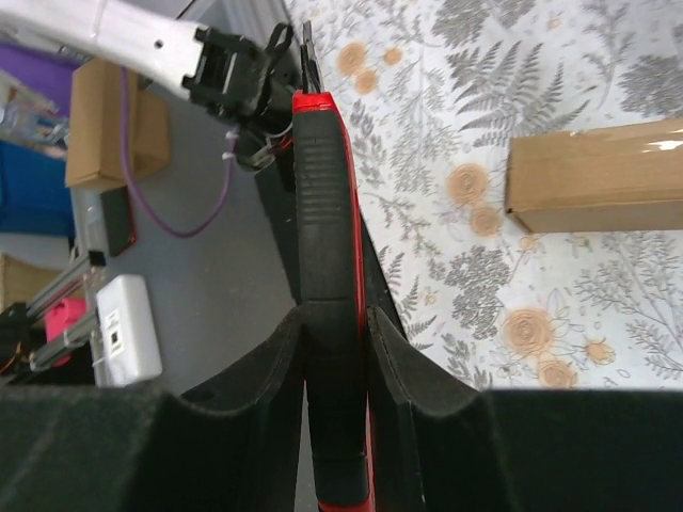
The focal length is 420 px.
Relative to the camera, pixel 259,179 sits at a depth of 0.555 m.
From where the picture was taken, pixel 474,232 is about 0.395 m away.
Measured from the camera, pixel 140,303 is 0.645 m away.
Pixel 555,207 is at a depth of 0.274 m.
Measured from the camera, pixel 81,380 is 0.824 m away.
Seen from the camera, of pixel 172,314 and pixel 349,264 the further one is pixel 172,314.
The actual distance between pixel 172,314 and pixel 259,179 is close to 0.250 m.
